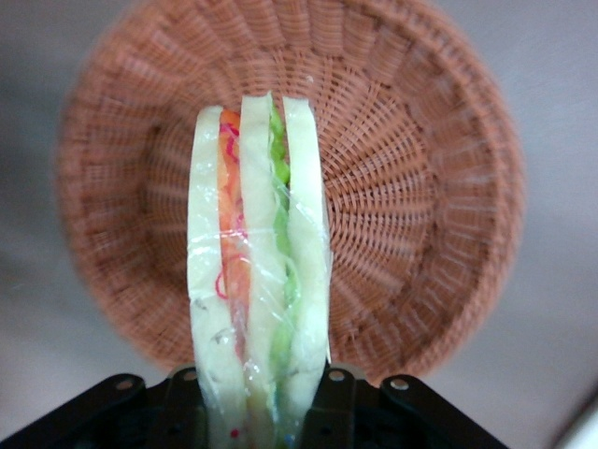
Compare the plastic-wrapped triangular sandwich at pixel column 257, row 280 with point column 543, row 32: which one is closer to the camera?
the plastic-wrapped triangular sandwich at pixel column 257, row 280
Which is at less depth: point column 47, row 296 or point column 219, row 70?
point column 219, row 70
What depth does the camera see point column 281, row 361 at?
0.104 m
